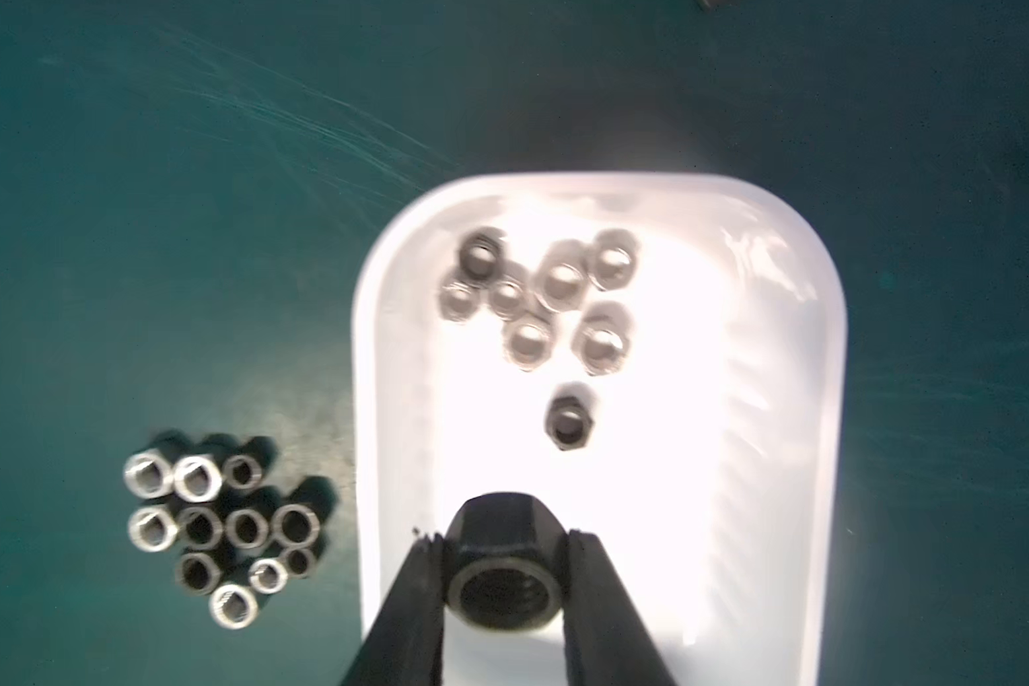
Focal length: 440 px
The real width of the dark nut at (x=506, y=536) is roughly 2.3 cm.
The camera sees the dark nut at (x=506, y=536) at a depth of 8.1 cm.
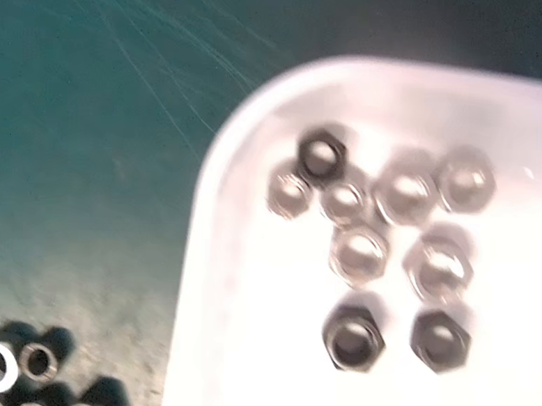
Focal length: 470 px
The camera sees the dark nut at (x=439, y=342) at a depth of 19.8 cm.
